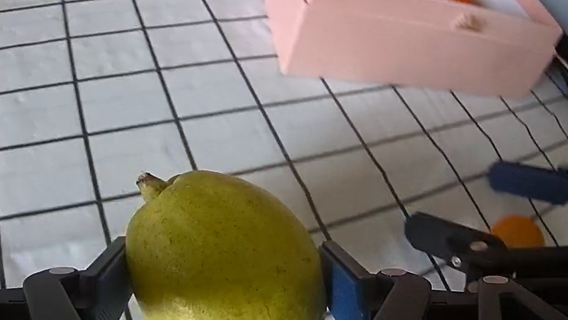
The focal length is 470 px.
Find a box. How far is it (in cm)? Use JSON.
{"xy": [342, 30], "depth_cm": 24.7}
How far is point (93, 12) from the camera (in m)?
0.284
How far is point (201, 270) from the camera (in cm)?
11.4
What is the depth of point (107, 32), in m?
0.273
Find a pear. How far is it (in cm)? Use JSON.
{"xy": [224, 267], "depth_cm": 11.4}
